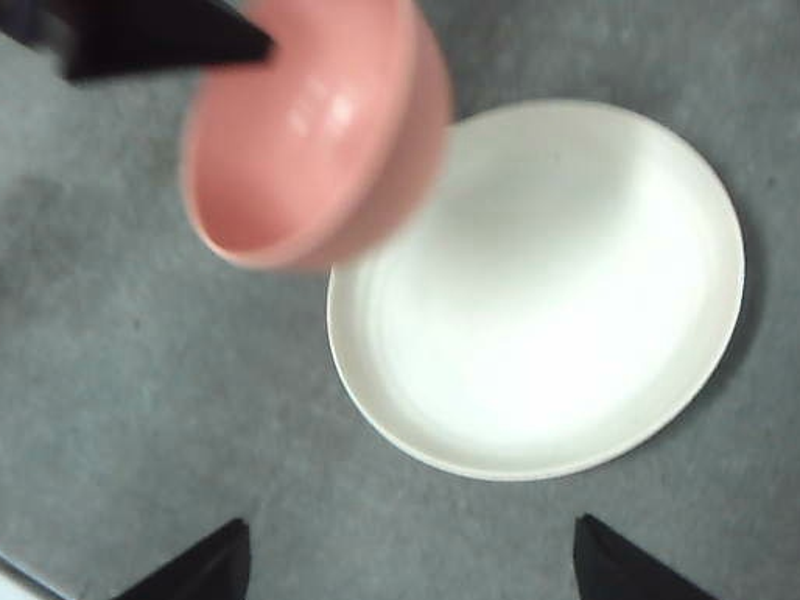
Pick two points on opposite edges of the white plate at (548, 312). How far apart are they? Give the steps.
Actual span: about 20.1 cm
Opposite edges: (410, 454), (679, 139)
Apparent span = sqrt((679 - 410)^2 + (454 - 139)^2) = 414 px
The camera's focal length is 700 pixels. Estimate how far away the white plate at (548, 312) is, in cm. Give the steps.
Distance = focal length * actual span / apparent span = 700 * 20.1 / 414 = 34.0 cm
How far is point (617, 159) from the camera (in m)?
0.365
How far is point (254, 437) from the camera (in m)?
0.386
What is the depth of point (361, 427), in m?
0.369
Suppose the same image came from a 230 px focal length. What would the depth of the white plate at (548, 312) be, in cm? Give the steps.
Distance = focal length * actual span / apparent span = 230 * 20.1 / 414 = 11.2 cm
